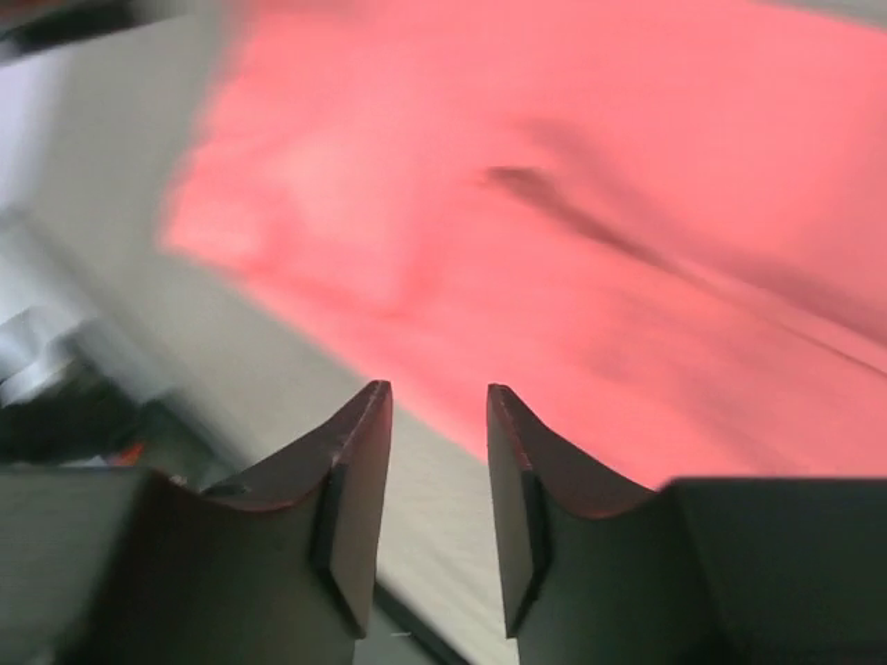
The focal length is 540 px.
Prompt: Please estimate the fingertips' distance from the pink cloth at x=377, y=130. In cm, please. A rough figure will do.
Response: 21

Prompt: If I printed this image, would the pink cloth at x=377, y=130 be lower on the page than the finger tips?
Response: no

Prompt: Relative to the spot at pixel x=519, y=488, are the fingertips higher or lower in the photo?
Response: higher

